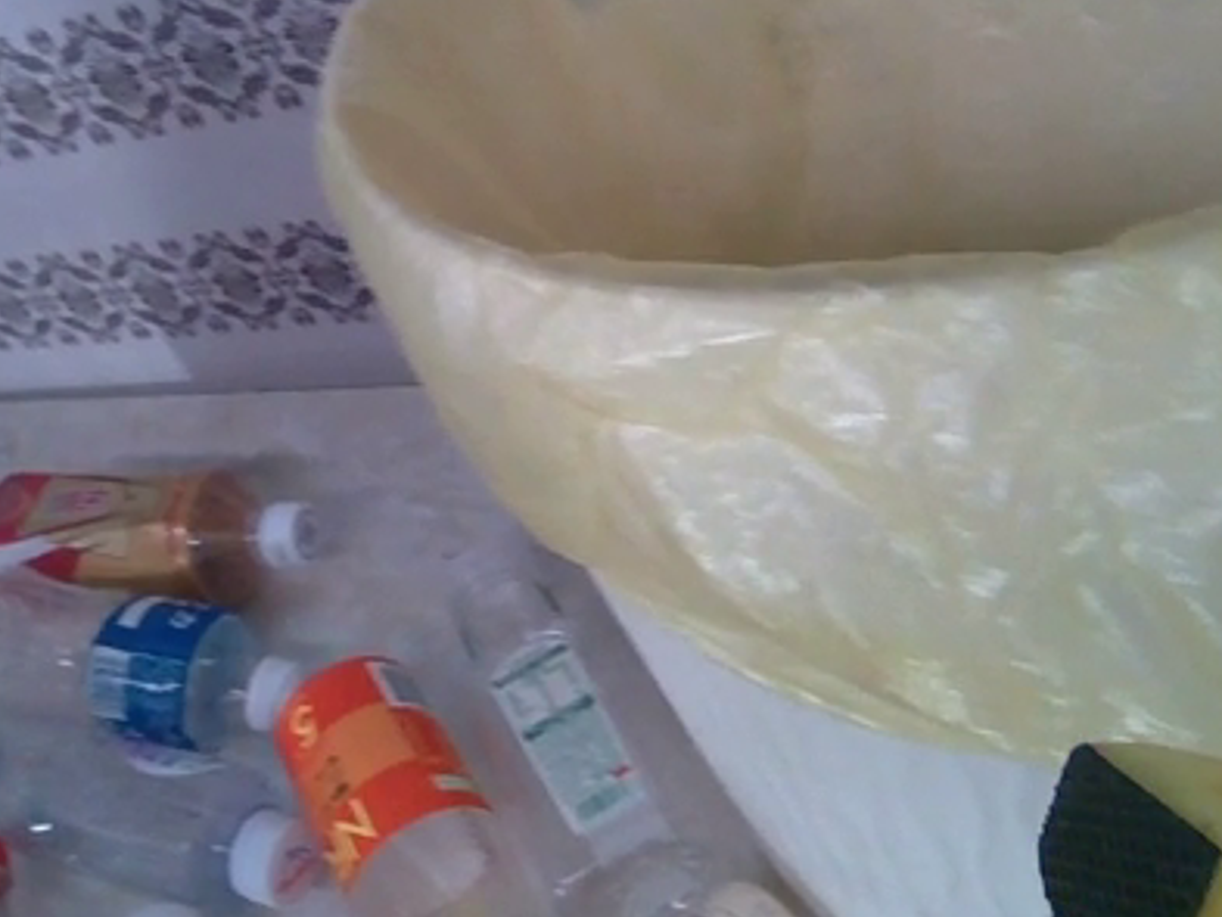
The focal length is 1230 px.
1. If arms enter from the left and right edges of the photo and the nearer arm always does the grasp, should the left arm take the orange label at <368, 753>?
Yes.
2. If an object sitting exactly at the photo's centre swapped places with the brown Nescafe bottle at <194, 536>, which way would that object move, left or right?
Left.
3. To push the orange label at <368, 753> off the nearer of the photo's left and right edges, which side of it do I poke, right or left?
Right.
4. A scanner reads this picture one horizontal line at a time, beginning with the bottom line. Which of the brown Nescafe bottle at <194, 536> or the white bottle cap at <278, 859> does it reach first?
The white bottle cap.
